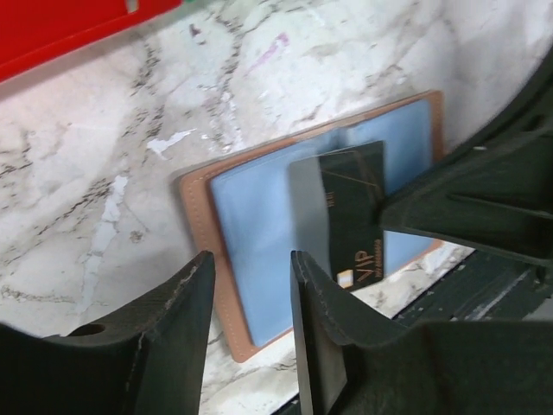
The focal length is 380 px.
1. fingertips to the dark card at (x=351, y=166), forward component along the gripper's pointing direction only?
approximately 5.6 cm
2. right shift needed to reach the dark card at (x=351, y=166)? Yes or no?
yes
